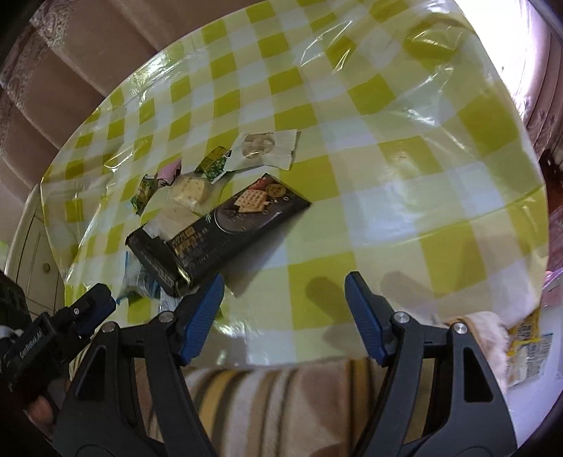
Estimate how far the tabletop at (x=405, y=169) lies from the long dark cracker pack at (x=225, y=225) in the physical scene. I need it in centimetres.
18.1 cm.
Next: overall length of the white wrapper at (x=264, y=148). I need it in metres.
0.080 m.
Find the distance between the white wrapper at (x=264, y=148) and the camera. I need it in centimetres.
24.6 cm.
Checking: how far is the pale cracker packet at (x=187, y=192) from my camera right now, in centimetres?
25.0 cm.
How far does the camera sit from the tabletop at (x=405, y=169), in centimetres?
19.0 cm.
